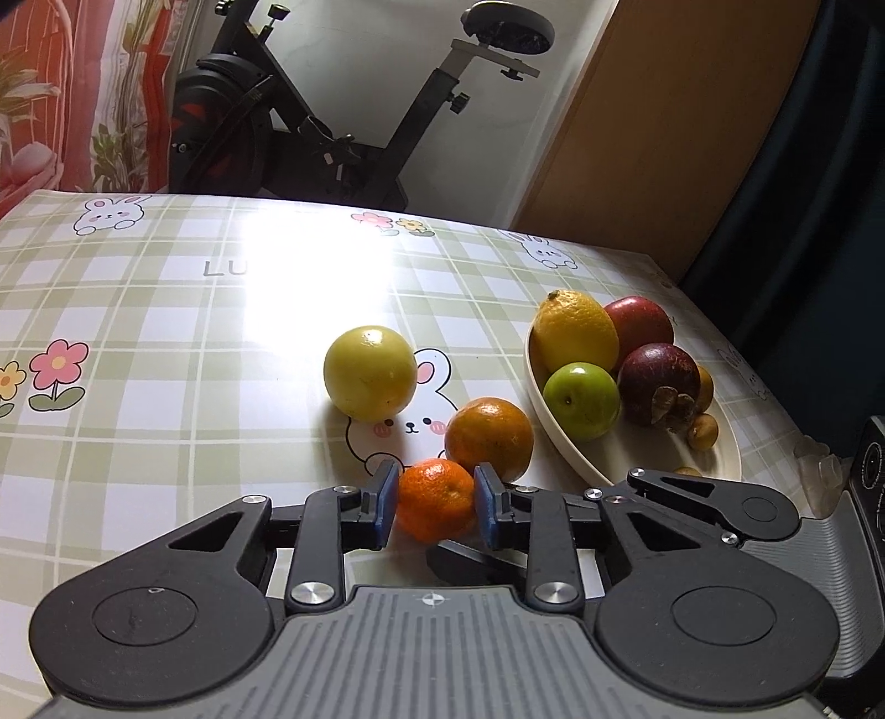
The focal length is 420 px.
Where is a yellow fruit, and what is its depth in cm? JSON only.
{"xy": [573, 328], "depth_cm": 24.0}
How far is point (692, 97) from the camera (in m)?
0.42
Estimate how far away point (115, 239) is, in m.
0.24
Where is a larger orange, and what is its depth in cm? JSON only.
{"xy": [490, 430], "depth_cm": 17.7}
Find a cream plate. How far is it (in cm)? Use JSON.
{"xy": [646, 450], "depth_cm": 25.2}
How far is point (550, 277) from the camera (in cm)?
40.0
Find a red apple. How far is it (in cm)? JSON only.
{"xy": [640, 321], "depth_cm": 27.2}
